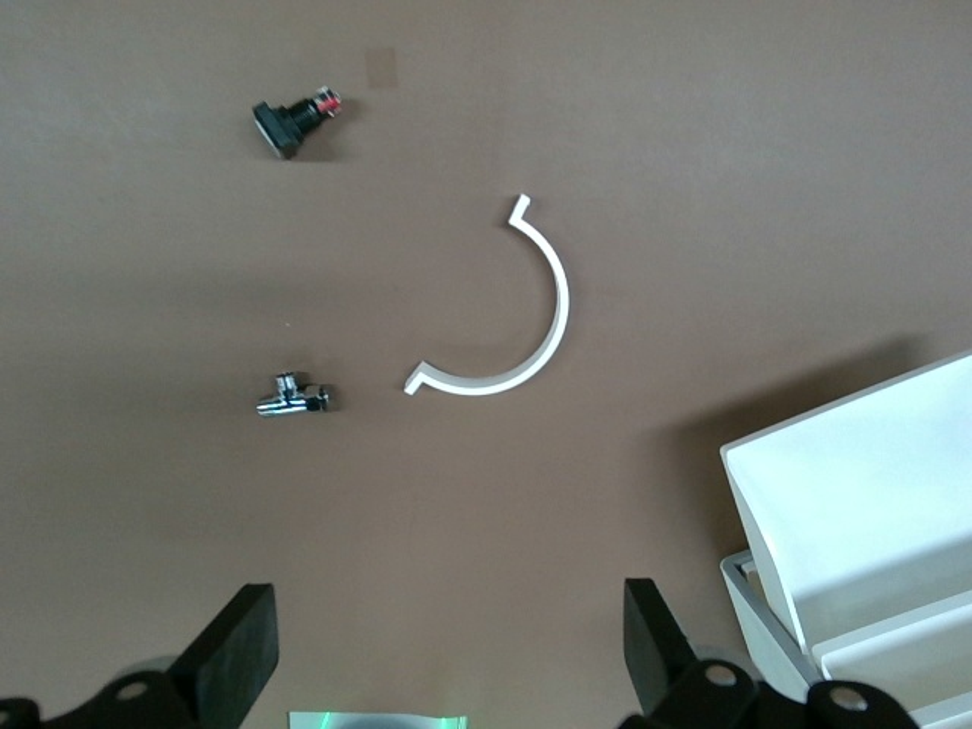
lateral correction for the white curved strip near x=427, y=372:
left
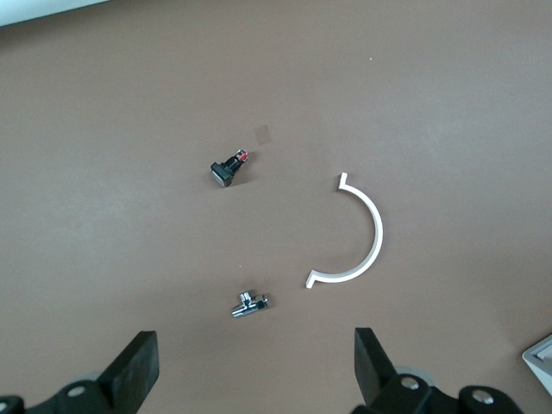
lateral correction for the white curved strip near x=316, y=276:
right
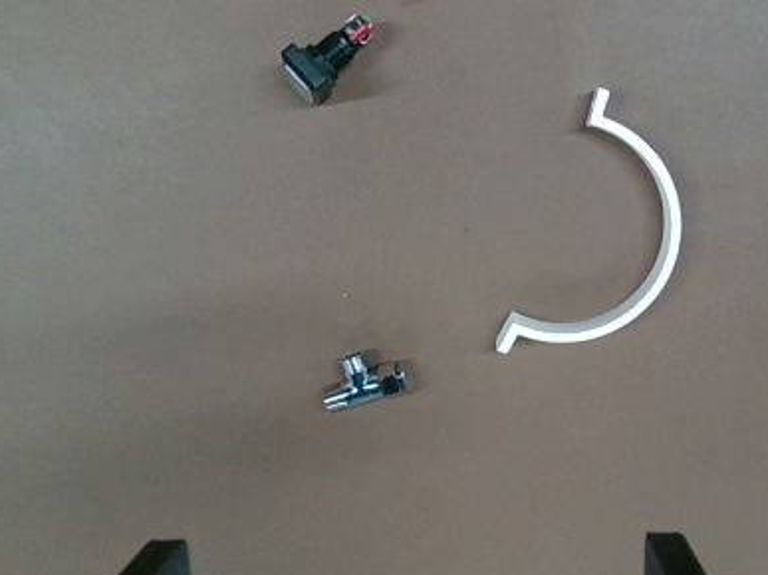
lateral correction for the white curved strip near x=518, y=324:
right
